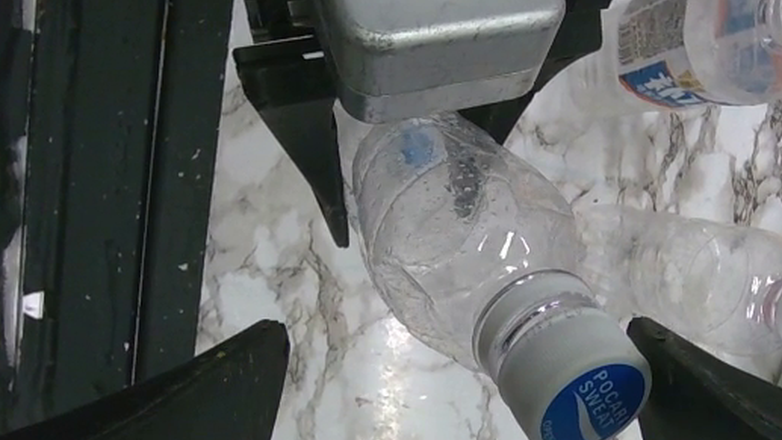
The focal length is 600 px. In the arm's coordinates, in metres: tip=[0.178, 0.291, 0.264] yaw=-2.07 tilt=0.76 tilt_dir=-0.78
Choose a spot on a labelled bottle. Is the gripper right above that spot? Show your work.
Labelled bottle: pixel (471, 247)
Where the gripper would land: (453, 332)
Gap right in the picture ≈ 0.005 m
Gap up in the picture ≈ 0.021 m
Picture right, in the arm's axes = (cos(yaw), sin(yaw)) = (cos(-2.07), sin(-2.07)) = (-0.479, -0.878)
Picture up, in the arm's axes = (-sin(yaw), cos(yaw)) = (0.878, -0.479)
Move = gap right × picture right + gap up × picture up = 0.005 × (-0.479, -0.878) + 0.021 × (0.878, -0.479) = (0.016, -0.014) m
Target = tip + move = (0.178, 0.291) + (0.016, -0.014) = (0.194, 0.277) m
Length of the move = √(0.016² + (-0.014)²) = 0.021 m
Lined up (within 0.02 m)? 0.021 ≥ 0.02, so no
